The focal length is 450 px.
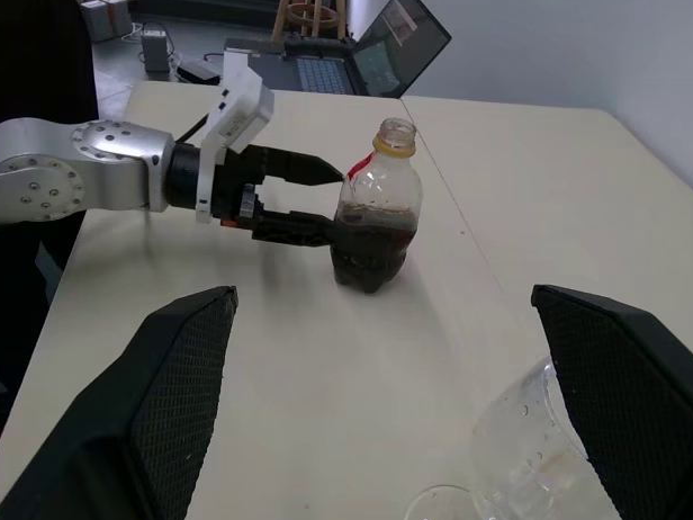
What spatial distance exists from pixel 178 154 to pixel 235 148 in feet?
0.176

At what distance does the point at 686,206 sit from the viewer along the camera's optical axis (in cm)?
60.3

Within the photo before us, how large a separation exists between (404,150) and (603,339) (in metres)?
0.262

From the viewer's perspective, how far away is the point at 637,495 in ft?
0.228

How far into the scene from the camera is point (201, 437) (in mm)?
79

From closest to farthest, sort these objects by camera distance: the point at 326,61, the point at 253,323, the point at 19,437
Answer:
the point at 19,437 → the point at 253,323 → the point at 326,61

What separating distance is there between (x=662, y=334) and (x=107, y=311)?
0.368m

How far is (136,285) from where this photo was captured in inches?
14.55

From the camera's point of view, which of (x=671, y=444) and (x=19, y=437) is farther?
(x=19, y=437)

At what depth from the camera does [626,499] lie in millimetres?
72

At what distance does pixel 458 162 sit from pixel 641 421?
1.795 ft

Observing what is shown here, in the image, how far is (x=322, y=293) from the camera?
392 millimetres

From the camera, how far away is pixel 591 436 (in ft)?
0.268

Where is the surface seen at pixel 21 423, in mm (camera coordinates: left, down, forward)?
(207, 105, 281)

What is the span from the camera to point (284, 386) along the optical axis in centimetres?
32.6

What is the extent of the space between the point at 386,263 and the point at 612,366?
30.3 centimetres

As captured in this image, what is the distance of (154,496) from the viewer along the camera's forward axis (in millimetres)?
61

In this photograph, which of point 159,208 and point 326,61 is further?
point 326,61

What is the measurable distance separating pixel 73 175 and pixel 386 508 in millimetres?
298

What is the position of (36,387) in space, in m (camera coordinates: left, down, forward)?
(0.210, 0.087, 0.299)

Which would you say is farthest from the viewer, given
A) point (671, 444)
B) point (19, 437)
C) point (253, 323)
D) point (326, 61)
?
point (326, 61)

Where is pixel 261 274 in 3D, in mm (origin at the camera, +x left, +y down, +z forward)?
(75, 12, 396)

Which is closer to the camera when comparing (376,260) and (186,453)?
(186,453)
